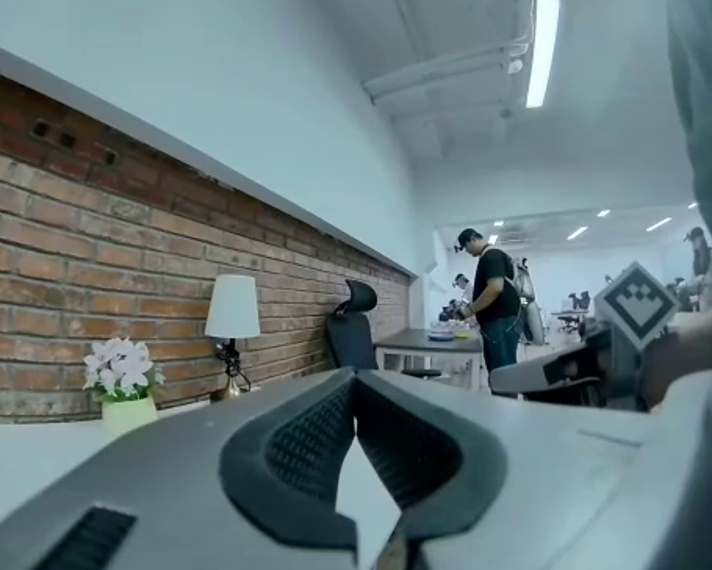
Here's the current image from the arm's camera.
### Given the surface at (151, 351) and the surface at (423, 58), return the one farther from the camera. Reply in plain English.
the surface at (423, 58)

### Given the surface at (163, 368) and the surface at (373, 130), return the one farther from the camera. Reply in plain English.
the surface at (373, 130)

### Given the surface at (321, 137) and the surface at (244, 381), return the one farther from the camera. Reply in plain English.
the surface at (321, 137)

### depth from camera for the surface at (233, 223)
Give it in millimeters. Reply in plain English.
Roughly 756 mm.

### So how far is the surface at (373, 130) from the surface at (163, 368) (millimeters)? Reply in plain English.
~2094 mm

